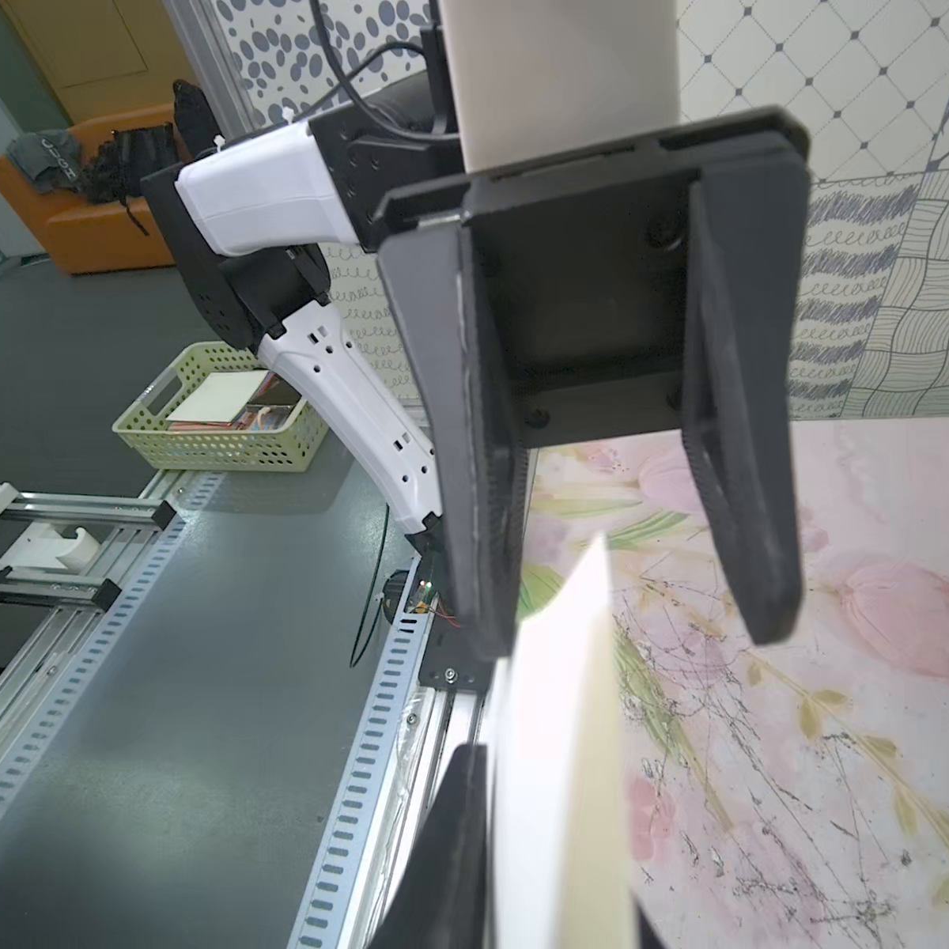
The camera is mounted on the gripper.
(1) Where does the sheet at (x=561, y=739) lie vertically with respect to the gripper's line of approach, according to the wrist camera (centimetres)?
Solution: 2 cm up
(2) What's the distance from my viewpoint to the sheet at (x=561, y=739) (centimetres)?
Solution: 7 cm
